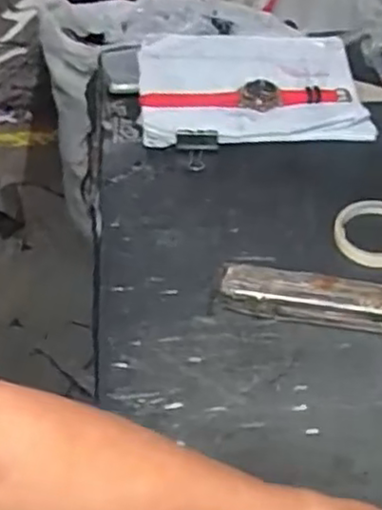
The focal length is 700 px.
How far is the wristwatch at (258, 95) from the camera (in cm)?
89.8
